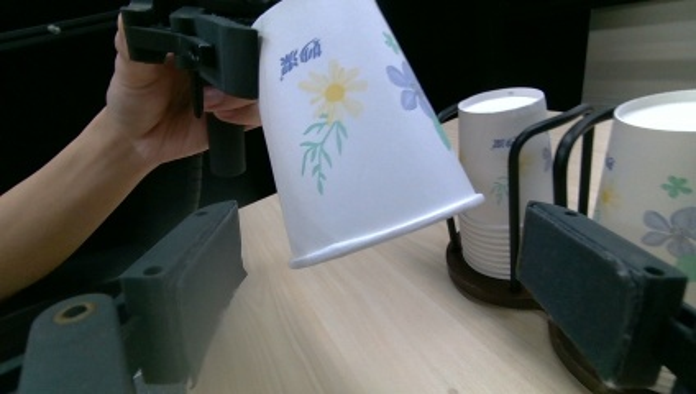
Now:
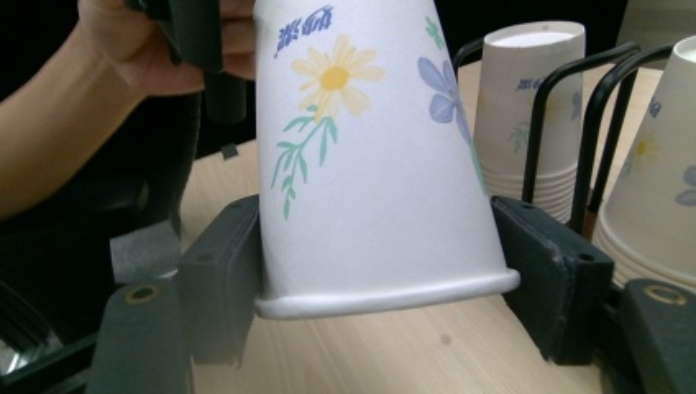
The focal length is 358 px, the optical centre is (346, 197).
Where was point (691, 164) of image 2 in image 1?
[648, 210]
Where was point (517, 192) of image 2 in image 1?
[505, 241]
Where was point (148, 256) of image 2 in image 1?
hidden
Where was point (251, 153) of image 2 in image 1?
[248, 216]
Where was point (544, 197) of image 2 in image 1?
hidden
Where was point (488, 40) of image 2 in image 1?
[462, 106]
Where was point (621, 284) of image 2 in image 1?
hidden
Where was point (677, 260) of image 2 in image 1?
hidden
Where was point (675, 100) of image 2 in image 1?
[624, 155]
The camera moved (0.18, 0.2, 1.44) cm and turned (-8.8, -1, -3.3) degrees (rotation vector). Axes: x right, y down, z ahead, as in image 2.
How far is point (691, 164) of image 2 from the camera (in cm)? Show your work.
Match in image 1: (648, 210)
Lens distortion: small
Corrected for the turn = (648, 210) rotated by (8.8, 1, 3.3) degrees = (660, 173)
Shift in x = 660 − 691 = -31 px
Pixels from centre = 660 − 346 = 314 px
Depth = (focal length × move right − pixels from centre × move ahead) ÷ shift = (358 × 0.18 − 314 × 1.44) ÷ (-31) = (64.44 − 452.16) ÷ (-31) = -387.72 ÷ (-31) = 12.5 cm
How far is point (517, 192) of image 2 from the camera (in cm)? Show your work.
Match in image 1: (505, 241)
Lens distortion: small
Corrected for the turn = (505, 241) rotated by (8.8, 1, 3.3) degrees = (510, 195)
Shift in x = 510 − 517 = -7 px, too small to triangulate
Depth ≈ 23.0 cm
